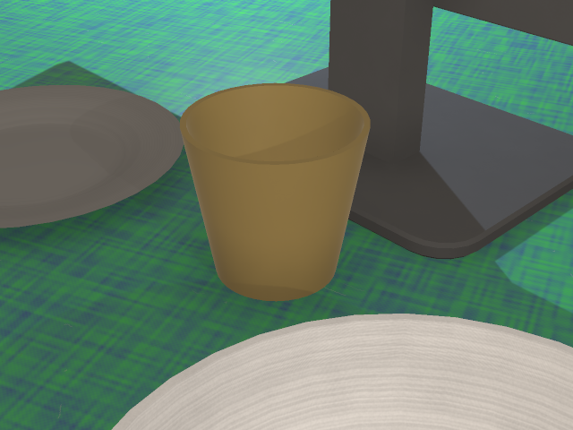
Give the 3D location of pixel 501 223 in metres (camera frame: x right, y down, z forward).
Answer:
(0.114, 0.005, 0.443)

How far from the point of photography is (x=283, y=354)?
0.887 ft

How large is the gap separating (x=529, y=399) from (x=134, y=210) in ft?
0.875

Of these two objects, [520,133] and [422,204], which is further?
[520,133]

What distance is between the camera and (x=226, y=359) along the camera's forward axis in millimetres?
259

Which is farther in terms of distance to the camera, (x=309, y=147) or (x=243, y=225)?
(x=309, y=147)

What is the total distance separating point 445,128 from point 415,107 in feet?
0.184

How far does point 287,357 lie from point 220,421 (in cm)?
2.9

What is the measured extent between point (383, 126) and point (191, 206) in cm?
12.2

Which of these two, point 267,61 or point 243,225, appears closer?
point 243,225

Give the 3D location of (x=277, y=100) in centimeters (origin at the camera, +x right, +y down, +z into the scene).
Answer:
(-0.4, -5.8, 42.2)

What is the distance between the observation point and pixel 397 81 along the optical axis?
0.471m

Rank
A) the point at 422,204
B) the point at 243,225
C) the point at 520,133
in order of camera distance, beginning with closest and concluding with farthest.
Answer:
the point at 243,225
the point at 422,204
the point at 520,133

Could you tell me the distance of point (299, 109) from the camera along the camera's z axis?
421mm

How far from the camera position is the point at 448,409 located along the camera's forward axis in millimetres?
282

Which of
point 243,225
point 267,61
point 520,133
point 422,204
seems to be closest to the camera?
point 243,225

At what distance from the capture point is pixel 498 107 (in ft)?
1.945

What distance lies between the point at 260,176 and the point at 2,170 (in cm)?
22.1

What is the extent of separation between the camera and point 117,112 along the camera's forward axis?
559mm

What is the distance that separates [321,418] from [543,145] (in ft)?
0.990

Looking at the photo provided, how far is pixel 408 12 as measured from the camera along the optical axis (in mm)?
452

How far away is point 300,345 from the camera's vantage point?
272mm

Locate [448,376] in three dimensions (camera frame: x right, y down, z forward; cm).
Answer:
(5.4, 5.4, 28.0)
